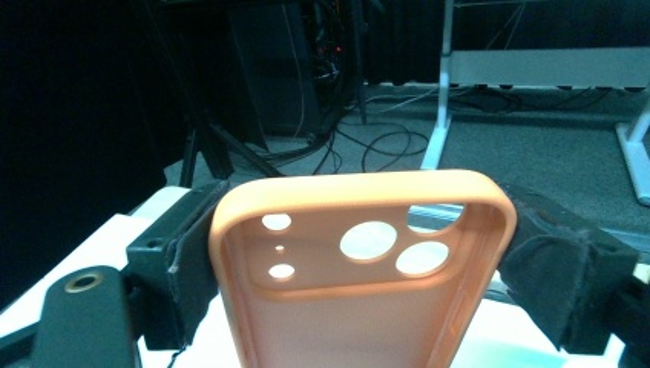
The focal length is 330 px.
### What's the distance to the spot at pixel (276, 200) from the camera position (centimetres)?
Around 7.2 cm

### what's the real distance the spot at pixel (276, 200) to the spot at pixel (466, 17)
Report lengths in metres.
Around 1.869 m

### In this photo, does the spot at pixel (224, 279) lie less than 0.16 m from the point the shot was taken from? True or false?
True

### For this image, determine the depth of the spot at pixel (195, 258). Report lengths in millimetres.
Around 73 mm

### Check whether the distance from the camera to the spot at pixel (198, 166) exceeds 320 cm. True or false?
False

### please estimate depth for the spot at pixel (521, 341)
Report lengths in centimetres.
Around 29.3 cm

